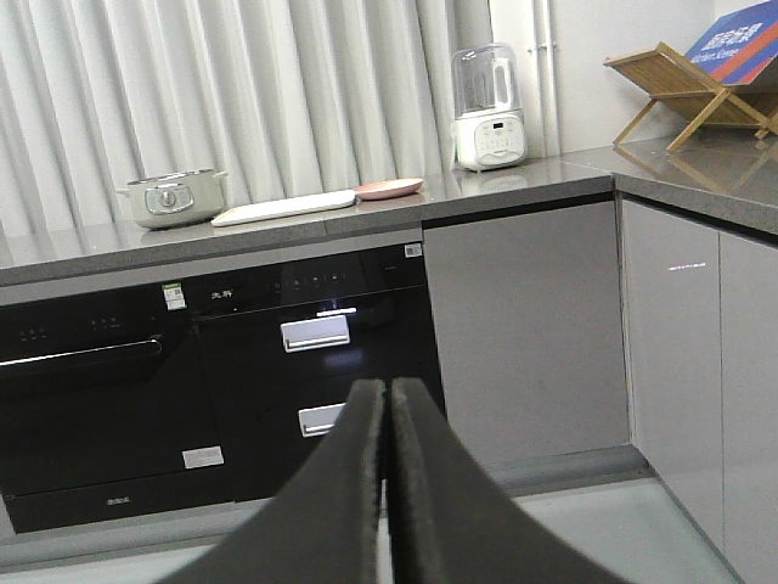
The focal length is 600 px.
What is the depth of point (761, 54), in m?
1.50
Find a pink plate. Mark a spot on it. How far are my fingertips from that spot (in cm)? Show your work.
Where the fingertips would meet: pixel (388, 423), depth: about 12.0 cm
Pink plate: pixel (384, 189), depth: about 166.1 cm
Ahead = object depth - fingertip depth = 166.1 - 12.0 = 154.1 cm
Right of the fingertips: about -1.0 cm
Down from the fingertips: about -26.3 cm
Straight-line distance = sqrt(ahead^2 + right^2 + down^2) = sqrt(154.1^2 + (-1.0)^2 + (-26.3)^2) = 156.3 cm
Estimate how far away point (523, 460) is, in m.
1.62
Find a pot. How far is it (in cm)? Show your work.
Location: (174, 200)
Edge pixels: (170, 175), (178, 224)
Apparent size = sqrt((178 - 170)^2 + (224 - 175)^2) = 50 px
Actual size: about 13.2 cm
Distance from the camera = focal length * actual size / apparent size = 600 * 13.2 / 50 = 158.4 cm
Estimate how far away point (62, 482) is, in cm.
158.5
